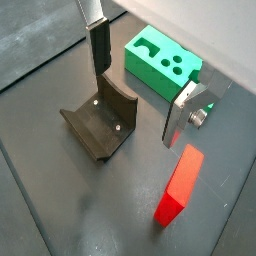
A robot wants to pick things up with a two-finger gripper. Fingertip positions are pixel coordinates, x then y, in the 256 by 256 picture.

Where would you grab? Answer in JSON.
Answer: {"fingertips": [[164, 171], [194, 197]]}

